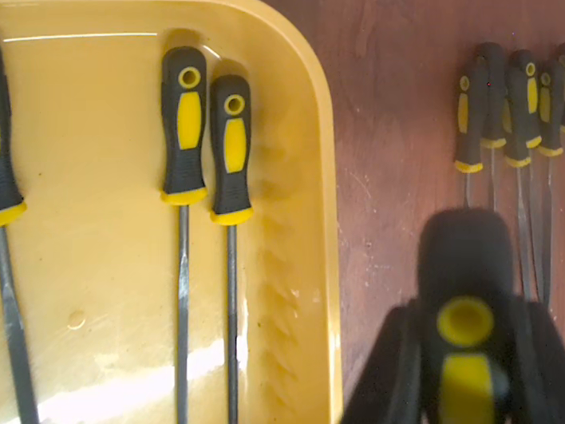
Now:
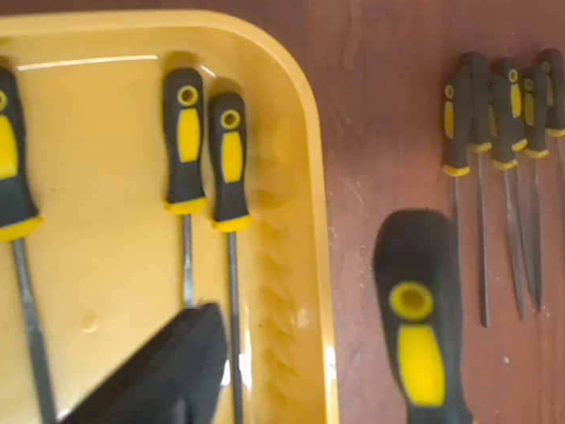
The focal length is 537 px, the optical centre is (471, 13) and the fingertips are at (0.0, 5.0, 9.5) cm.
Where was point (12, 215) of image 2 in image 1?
out of view
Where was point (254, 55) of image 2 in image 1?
[264, 36]
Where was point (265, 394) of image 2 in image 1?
[262, 398]
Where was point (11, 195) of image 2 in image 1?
out of view
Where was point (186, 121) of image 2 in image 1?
[187, 105]
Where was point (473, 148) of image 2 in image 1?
[487, 144]
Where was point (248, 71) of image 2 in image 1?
[255, 53]
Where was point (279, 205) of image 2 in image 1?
[284, 198]
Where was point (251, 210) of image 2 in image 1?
[254, 203]
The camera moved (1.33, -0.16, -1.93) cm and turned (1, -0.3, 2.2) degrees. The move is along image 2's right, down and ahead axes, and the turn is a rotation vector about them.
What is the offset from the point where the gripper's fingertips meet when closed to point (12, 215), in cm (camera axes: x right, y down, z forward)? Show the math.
Match in image 1: out of view, so can't triangulate
Estimated depth ≈ 20.6 cm
Right of the camera ≈ -17.7 cm
Down from the camera ≈ 7.3 cm
Offset = (right, down, depth) − fingertips = (-17.7, 7.3, 20.6) − (0.0, 5.0, 9.5) = (-17.7, 2.3, 11.1) cm
If I closed now, would that point be between the fingertips? no
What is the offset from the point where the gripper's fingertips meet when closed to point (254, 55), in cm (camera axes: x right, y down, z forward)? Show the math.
Match in image 1: (264, 36)
Lens distortion: small
Corrected for the turn = (264, 36) rotated by (-1, 0.3, -2.2) degrees = (268, 53)
Disparity in x = 268 − 254 = 14 px
Pixels from centre = 268 − 471 = -203 px
Depth = (focal length × move right − pixels from centre × move ahead) / disparity = (537 × 1.33 − (-203) × (-1.93)) / 14 = (714.21 − 391.79) / 14 = 322.42 / 14 = 23.0 cm
Right of the camera = (x − centre x) × depth / focal length = (254 − 471) × 23.0 / 537 = -9.3 cm
Down from the camera = (y − centre y) × depth / focal length = (55 − 13) × 23.0 / 537 = 1.8 cm
Offset = (right, down, depth) − fingertips = (-9.3, 1.8, 23.0) − (0.0, 5.0, 9.5) = (-9.3, -3.2, 13.5) cm
If I closed now, would that point be between the fingertips? no
